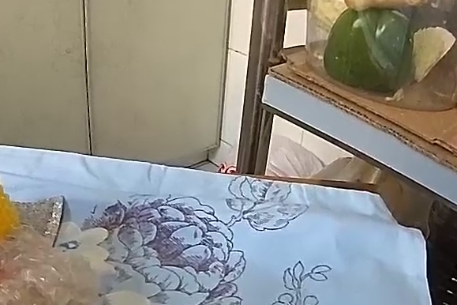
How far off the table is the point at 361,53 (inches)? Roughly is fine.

3

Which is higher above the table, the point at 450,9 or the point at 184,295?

point at 450,9

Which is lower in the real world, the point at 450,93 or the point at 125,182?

point at 125,182

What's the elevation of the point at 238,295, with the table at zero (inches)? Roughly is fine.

0

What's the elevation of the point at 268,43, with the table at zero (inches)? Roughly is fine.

2

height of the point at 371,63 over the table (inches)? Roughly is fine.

3

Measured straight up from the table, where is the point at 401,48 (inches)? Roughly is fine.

4

